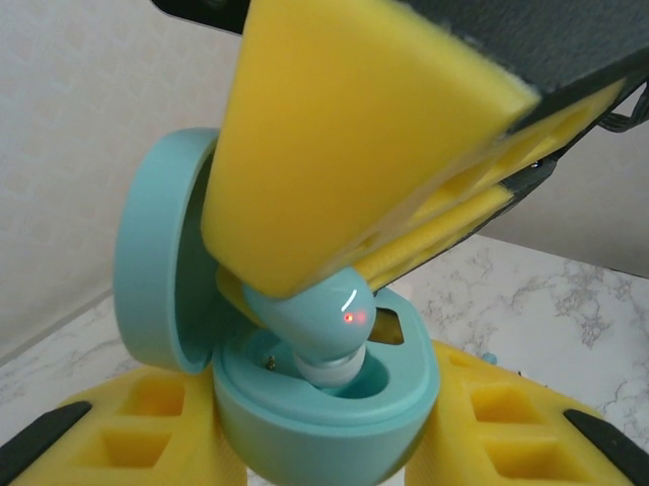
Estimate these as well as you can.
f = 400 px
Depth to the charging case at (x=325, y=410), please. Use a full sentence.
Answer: In this image, the depth of the charging case at (x=325, y=410) is roughly 0.053m.
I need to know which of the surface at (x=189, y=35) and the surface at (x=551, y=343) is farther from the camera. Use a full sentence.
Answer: Between the surface at (x=551, y=343) and the surface at (x=189, y=35), the one that lies farther from the camera is the surface at (x=189, y=35).
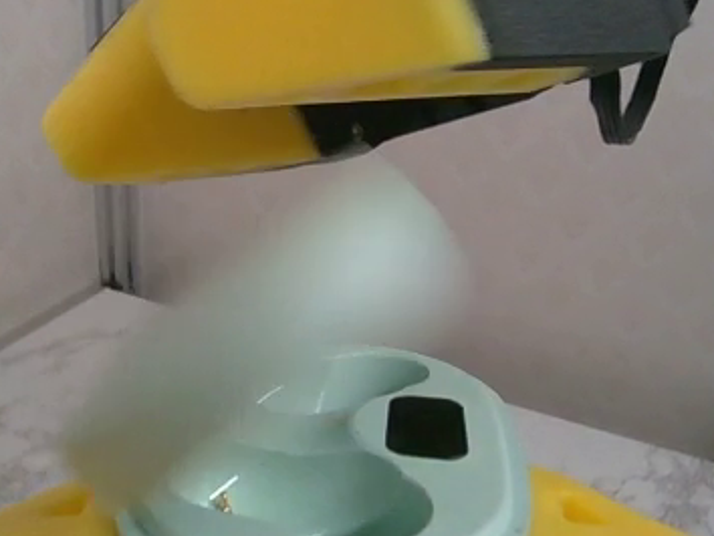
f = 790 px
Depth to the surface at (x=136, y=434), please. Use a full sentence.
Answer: In this image, the depth of the surface at (x=136, y=434) is roughly 0.067m.
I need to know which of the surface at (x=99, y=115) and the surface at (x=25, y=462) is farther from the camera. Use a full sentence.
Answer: Between the surface at (x=25, y=462) and the surface at (x=99, y=115), the one that lies farther from the camera is the surface at (x=25, y=462).
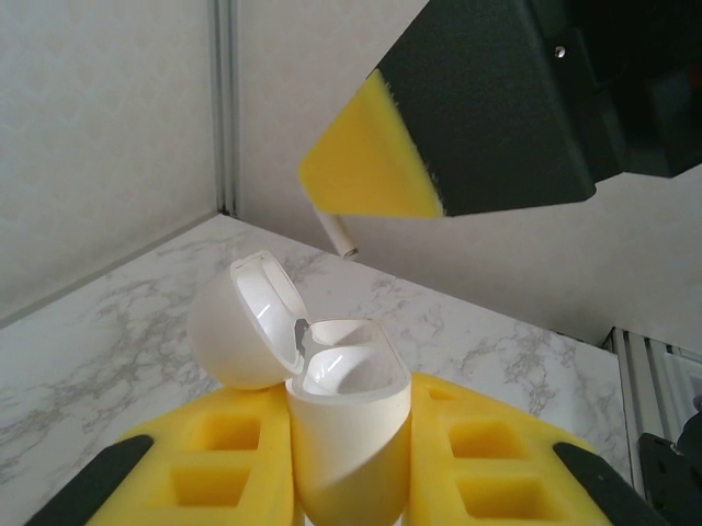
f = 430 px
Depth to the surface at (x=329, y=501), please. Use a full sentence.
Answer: In this image, the depth of the surface at (x=329, y=501) is roughly 0.066m.
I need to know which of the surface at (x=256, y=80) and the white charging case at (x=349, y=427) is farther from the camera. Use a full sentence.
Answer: Between the white charging case at (x=349, y=427) and the surface at (x=256, y=80), the one that lies farther from the camera is the surface at (x=256, y=80).
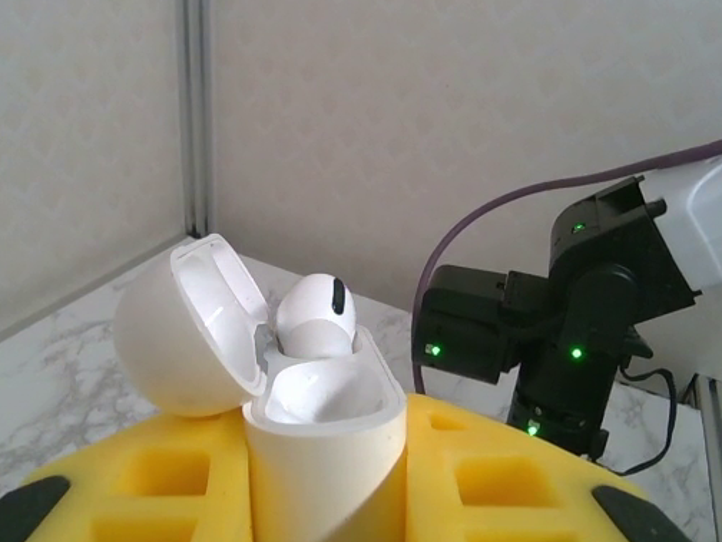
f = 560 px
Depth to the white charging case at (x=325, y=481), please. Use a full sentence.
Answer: In this image, the depth of the white charging case at (x=325, y=481) is roughly 0.065m.
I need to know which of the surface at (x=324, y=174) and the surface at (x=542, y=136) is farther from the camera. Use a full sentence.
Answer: Between the surface at (x=542, y=136) and the surface at (x=324, y=174), the one that lies farther from the camera is the surface at (x=324, y=174).
